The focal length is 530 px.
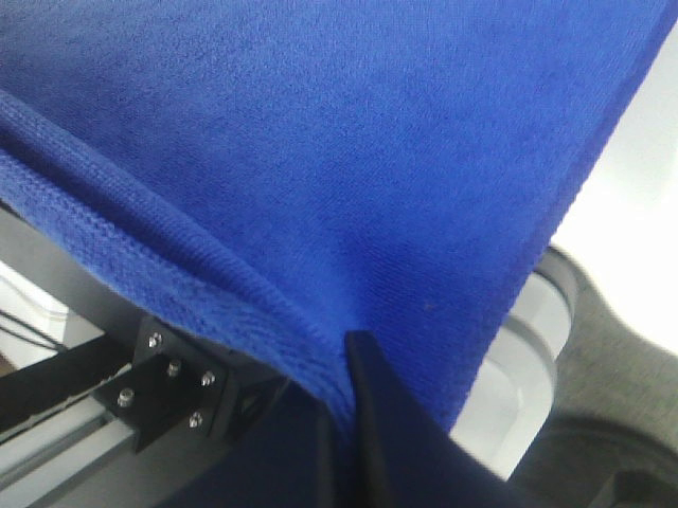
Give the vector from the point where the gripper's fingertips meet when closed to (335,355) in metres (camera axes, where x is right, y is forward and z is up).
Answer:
(-0.001, -0.017, 0.008)

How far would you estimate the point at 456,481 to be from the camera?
6.6 cm

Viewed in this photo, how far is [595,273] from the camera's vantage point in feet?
0.92

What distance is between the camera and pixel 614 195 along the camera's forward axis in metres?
0.27

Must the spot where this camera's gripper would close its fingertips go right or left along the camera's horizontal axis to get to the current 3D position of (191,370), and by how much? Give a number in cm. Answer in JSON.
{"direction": "left", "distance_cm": 10.4}

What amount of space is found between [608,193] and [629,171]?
0.044ft

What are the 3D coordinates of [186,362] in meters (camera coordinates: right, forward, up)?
(-0.107, 0.373, -0.089)

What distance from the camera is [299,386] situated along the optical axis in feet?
0.30

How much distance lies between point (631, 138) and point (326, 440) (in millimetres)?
240

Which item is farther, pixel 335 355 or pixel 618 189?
pixel 618 189

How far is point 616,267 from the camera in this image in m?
0.27

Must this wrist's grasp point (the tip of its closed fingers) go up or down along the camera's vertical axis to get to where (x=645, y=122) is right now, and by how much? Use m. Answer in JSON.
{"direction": "up", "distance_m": 0.085}

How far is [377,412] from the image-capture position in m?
0.08

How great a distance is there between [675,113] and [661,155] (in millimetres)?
19

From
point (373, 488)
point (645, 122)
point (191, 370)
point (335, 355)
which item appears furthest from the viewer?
point (191, 370)

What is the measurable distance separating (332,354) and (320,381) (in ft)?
0.04

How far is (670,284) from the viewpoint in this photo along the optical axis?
26.3cm

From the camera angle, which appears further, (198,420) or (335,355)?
(198,420)

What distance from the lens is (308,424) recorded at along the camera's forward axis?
8.0 cm

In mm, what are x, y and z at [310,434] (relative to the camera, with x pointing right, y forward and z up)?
(-4, 77, -29)

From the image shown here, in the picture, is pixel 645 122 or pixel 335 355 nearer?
pixel 335 355

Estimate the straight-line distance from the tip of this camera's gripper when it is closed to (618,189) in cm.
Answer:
20.5

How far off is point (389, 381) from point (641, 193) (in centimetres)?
22.0

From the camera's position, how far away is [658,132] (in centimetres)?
25.0

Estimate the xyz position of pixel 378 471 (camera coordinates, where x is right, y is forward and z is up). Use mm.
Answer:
(5, 68, -30)

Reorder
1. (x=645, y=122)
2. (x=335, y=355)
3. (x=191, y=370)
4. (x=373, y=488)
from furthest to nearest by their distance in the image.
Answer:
(x=191, y=370) → (x=645, y=122) → (x=335, y=355) → (x=373, y=488)
